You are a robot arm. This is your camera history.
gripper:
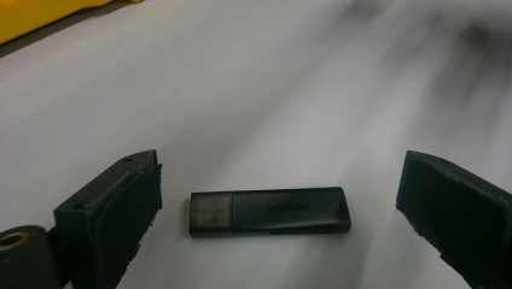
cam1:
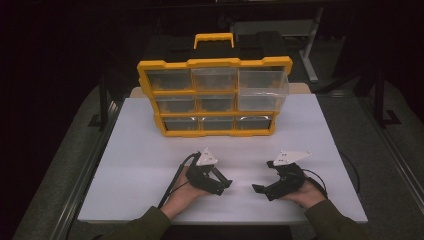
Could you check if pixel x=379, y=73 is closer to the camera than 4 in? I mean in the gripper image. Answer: No.
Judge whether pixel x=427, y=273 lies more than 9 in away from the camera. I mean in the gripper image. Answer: No.
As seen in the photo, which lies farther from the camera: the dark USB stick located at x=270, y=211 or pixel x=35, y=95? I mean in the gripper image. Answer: Pixel x=35, y=95.
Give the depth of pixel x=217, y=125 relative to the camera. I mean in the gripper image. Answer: About 5.1 in.
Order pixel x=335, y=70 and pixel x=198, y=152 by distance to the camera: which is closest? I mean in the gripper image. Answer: Pixel x=198, y=152.
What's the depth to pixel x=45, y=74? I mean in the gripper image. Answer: About 5.3 in.
